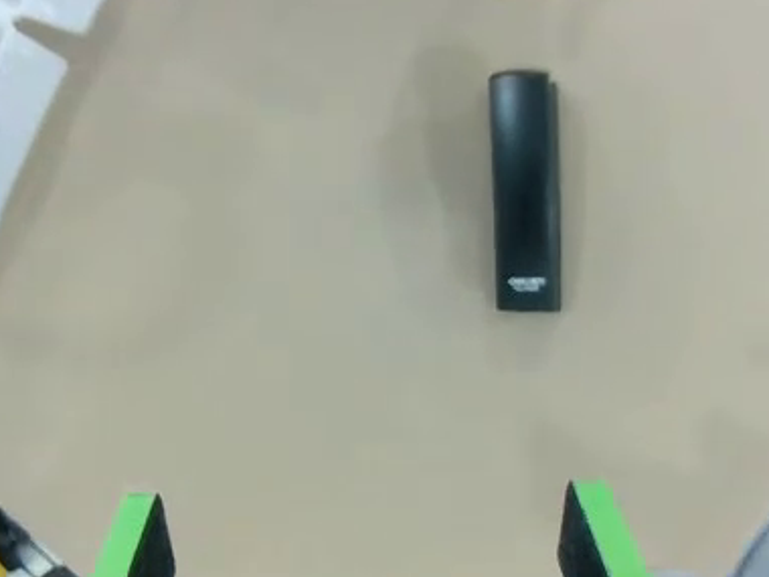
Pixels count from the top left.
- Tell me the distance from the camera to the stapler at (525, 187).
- 324 millimetres
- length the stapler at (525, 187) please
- 112 millimetres
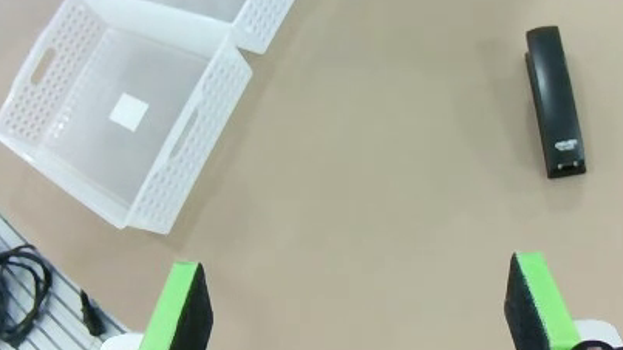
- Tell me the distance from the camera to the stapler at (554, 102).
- 420 millimetres
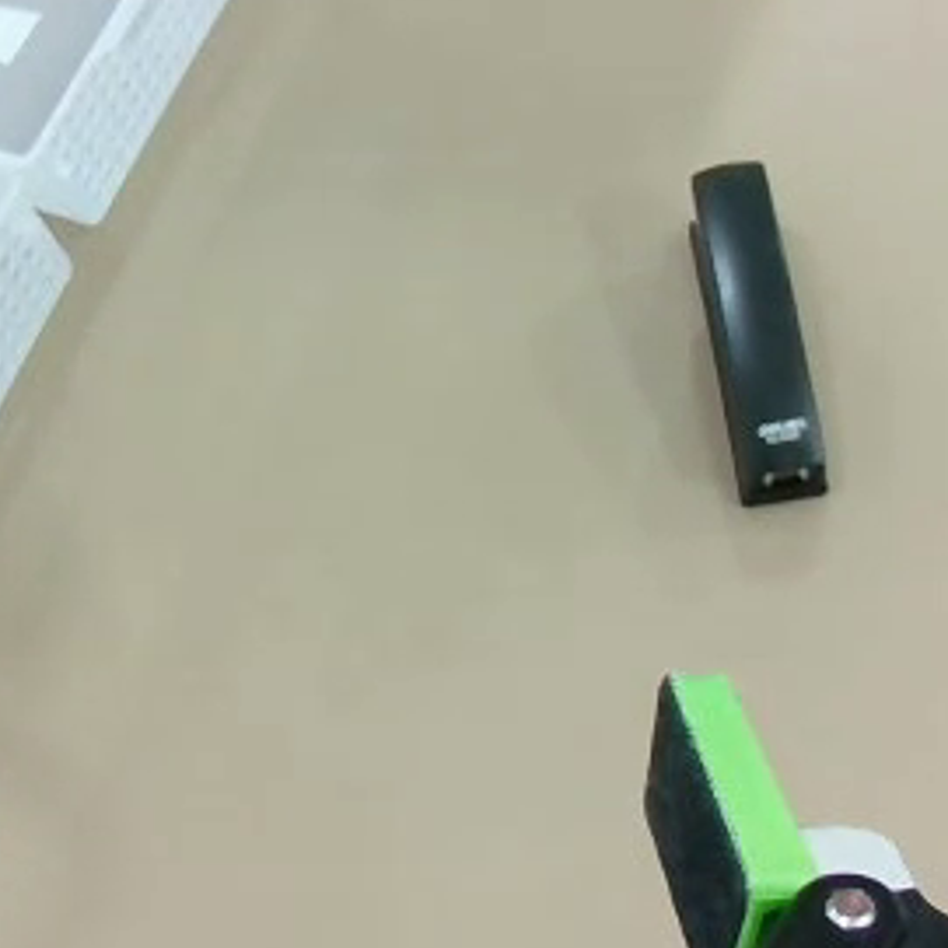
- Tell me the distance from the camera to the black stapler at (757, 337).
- 420 millimetres
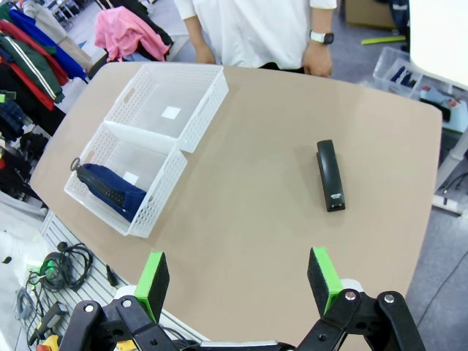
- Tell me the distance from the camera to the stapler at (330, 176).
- 421 millimetres
